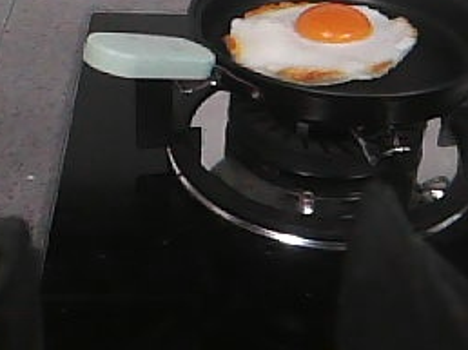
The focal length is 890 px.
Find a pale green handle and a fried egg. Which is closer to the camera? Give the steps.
Pale green handle: pixel (124, 55), depth ≈ 37.0 cm
Fried egg: pixel (302, 42), depth ≈ 47.2 cm
Depths: 37.0 < 47.2
Closer: pale green handle
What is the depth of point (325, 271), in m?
0.429
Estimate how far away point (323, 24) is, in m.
0.482
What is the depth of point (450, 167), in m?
0.489
